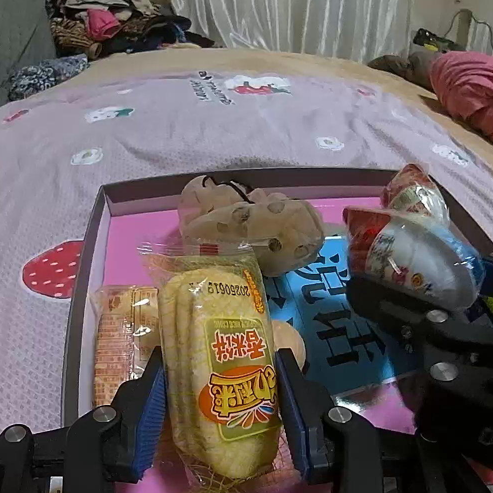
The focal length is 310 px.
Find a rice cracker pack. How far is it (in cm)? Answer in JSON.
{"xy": [218, 363], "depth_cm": 9.8}
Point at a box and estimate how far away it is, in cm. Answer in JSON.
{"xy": [81, 293], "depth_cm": 15.6}
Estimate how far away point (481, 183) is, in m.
0.315
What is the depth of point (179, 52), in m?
1.009
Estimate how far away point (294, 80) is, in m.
0.582
